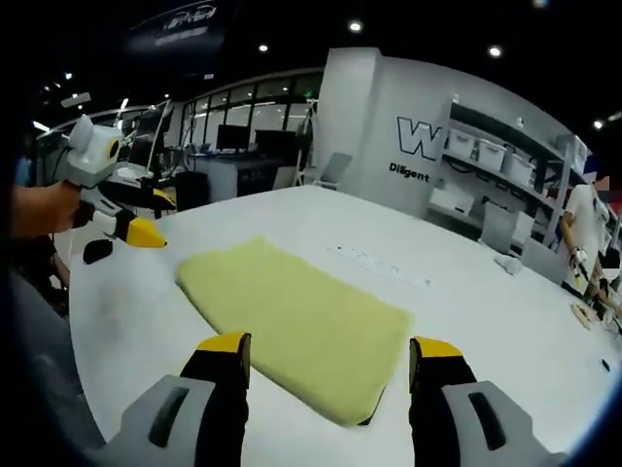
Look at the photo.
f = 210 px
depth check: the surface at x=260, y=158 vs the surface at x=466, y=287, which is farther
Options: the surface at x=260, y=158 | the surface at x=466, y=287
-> the surface at x=260, y=158
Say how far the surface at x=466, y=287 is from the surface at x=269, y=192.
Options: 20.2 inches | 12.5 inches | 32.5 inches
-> 32.5 inches
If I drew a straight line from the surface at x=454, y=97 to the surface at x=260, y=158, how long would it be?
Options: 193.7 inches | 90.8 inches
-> 90.8 inches
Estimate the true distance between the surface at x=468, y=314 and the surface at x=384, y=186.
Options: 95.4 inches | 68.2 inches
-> 95.4 inches
